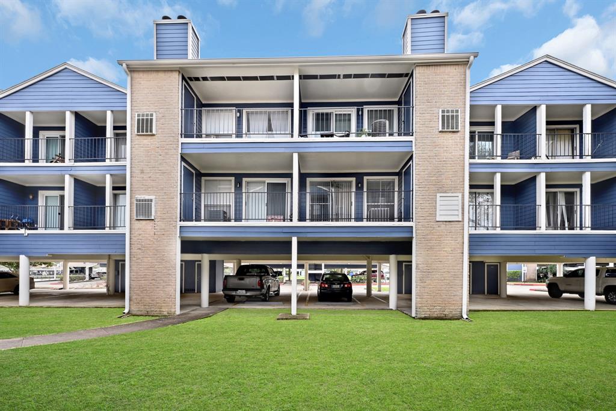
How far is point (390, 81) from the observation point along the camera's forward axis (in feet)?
49.2

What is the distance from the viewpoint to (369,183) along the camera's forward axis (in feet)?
55.6

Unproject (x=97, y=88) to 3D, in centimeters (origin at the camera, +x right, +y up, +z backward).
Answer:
(-906, 503, -1658)

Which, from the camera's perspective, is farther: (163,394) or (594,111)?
(594,111)

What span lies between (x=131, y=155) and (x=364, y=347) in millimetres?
10556

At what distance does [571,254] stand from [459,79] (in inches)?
317

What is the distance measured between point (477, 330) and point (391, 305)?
4569 mm

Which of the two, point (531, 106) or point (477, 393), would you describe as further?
point (531, 106)

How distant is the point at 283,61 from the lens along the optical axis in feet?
45.1

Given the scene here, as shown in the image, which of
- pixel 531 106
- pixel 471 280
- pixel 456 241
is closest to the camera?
pixel 456 241

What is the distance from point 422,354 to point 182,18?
14.8m

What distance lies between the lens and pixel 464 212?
13.3 metres

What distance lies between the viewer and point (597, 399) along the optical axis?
5703mm

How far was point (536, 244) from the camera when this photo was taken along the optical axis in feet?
48.3

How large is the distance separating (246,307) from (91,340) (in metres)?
6.85

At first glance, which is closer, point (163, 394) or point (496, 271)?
point (163, 394)

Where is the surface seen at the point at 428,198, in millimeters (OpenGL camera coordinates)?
(4200, 251, -13391)

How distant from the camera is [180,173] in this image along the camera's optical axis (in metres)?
14.1

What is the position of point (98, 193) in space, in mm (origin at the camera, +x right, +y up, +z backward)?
(-10273, 590, -18844)

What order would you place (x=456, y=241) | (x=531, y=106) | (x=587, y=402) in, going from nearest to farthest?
(x=587, y=402) → (x=456, y=241) → (x=531, y=106)

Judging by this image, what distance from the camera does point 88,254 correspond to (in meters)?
15.5

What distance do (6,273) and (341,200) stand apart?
1811 cm

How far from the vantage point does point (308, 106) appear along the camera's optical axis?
17094mm
